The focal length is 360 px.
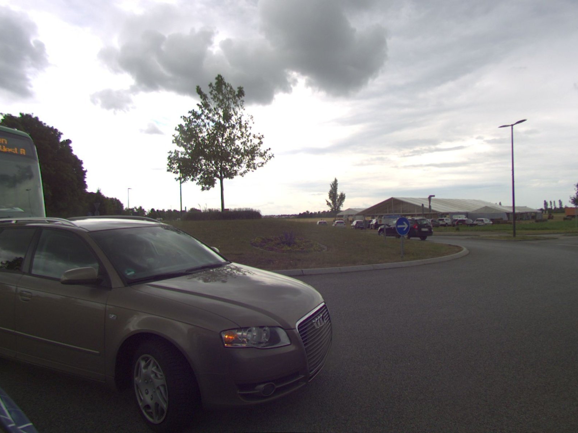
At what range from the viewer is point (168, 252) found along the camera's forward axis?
3736mm

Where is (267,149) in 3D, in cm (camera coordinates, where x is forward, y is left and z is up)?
(1889, 115, 341)

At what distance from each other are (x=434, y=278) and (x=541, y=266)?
4.16 meters

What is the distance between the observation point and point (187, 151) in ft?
58.8

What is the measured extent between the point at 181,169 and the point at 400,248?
12.3m

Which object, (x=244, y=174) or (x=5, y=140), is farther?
(x=244, y=174)

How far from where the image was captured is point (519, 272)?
9.06m

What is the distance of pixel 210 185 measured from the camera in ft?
58.8

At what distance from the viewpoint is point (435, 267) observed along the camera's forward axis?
9816 mm

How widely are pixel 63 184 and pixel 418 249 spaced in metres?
48.0

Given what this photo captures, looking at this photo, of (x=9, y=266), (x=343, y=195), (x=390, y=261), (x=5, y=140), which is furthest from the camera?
(x=343, y=195)

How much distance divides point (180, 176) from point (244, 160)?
465 cm

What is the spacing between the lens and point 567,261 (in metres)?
11.4

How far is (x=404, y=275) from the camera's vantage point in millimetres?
8529

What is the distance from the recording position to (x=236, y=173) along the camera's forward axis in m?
21.6

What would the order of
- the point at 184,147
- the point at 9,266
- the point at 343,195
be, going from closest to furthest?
the point at 9,266
the point at 184,147
the point at 343,195

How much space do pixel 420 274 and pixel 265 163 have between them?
1266 cm

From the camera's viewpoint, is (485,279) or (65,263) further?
(485,279)

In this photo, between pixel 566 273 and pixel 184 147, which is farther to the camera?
pixel 184 147

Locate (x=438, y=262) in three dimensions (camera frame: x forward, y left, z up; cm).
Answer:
(1081, -444, -133)

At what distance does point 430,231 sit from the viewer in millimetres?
23979

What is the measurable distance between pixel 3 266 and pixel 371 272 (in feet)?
23.9

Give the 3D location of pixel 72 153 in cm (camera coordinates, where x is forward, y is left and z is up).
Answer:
(4609, 2809, 793)
